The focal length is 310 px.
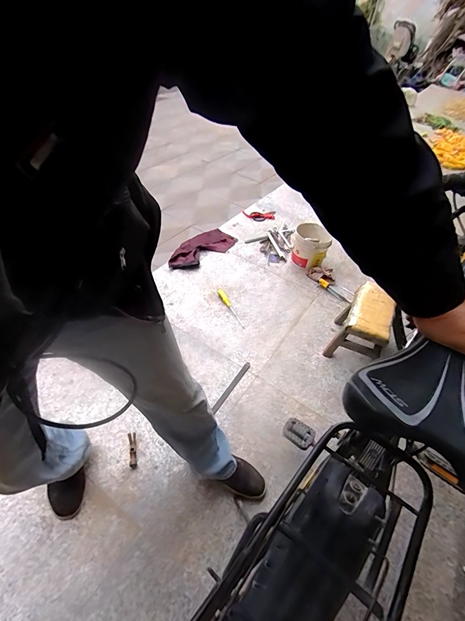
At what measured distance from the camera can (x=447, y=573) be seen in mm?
833

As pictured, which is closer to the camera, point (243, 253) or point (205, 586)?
point (205, 586)

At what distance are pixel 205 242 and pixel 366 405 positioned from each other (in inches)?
63.29

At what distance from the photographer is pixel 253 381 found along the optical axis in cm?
123.1

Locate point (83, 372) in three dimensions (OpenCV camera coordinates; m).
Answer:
(-0.563, 0.235, 1.189)

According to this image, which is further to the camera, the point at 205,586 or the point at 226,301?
the point at 226,301

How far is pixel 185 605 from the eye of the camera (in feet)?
2.557

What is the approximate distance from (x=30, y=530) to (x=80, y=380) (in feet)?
1.514

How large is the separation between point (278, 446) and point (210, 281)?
85.9cm

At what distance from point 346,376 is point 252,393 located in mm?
397

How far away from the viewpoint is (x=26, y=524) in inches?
34.12

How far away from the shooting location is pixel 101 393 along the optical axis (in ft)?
3.781

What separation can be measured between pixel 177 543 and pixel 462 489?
71.0 cm

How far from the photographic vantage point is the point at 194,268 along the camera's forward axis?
1.652 meters

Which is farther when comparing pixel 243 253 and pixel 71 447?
pixel 243 253

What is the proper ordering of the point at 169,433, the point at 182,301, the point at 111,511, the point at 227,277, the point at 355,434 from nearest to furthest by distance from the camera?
the point at 355,434, the point at 169,433, the point at 111,511, the point at 182,301, the point at 227,277

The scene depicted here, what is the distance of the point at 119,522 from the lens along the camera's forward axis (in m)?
0.888

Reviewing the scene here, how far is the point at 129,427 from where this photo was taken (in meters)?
1.078

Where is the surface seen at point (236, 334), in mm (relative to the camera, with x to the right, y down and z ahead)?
(19, 106, 1385)

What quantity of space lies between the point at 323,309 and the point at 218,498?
36.63 inches

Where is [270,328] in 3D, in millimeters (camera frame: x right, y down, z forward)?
(174, 82, 1425)

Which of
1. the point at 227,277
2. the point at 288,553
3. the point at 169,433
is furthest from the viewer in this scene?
the point at 227,277

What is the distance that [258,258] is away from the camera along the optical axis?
1.765 metres
